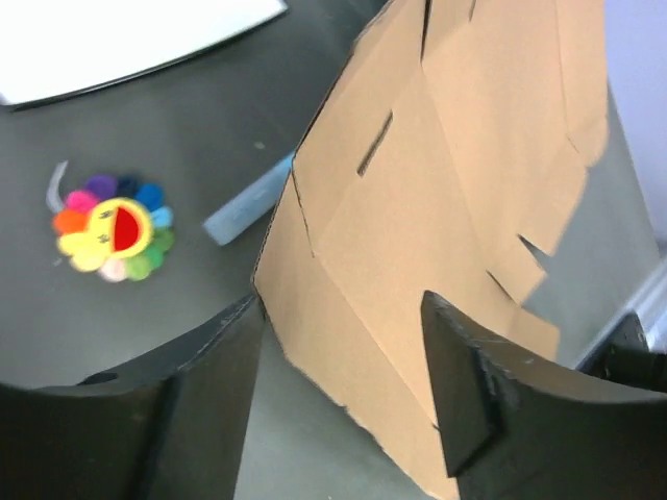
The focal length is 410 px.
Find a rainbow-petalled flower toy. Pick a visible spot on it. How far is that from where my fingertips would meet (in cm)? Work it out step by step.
Where the fingertips would meet: at (341, 303), depth ~ 14.9 cm
Rainbow-petalled flower toy: at (112, 224), depth ~ 26.3 cm
Ahead = object depth - fingertip depth = 26.3 - 14.9 = 11.4 cm
Right of the fingertips ~ -14.9 cm
Down from the fingertips ~ -3.6 cm
Distance = sqrt(ahead**2 + right**2 + down**2) = sqrt(11.4**2 + (-14.9)**2 + (-3.6)**2) = 19.1 cm
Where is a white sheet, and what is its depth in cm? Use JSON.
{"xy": [60, 46], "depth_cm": 25.6}
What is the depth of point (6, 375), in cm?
24.7
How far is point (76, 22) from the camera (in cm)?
26.2
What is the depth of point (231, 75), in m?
0.328
